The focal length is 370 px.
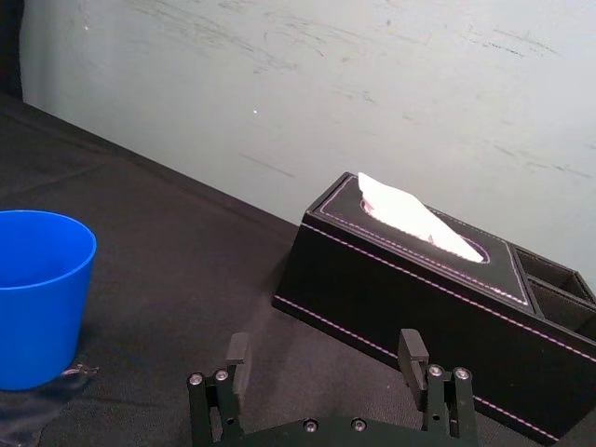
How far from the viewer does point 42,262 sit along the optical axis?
0.216 m

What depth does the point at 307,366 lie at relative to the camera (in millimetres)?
271

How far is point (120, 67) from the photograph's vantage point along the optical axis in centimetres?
74.4

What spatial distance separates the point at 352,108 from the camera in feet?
2.026

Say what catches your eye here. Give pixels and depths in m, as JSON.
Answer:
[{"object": "blue cup", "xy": [36, 294], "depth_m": 0.160}]

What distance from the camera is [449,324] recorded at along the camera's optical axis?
0.263 meters

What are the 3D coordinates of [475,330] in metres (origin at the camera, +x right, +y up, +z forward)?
(0.122, -0.071, 0.257)

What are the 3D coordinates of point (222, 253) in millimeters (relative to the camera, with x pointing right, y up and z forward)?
(-77, -23, 354)

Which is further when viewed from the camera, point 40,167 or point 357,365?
point 40,167

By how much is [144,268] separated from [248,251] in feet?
0.333

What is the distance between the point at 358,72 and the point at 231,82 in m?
0.238

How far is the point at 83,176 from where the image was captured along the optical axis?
1.295 ft

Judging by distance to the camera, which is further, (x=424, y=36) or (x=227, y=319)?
(x=424, y=36)

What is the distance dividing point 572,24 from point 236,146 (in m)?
0.552

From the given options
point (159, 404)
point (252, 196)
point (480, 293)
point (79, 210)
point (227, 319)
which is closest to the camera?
point (159, 404)

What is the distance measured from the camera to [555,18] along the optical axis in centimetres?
48.2

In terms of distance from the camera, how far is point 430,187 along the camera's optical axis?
0.620 meters

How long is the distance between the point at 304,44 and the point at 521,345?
0.548m
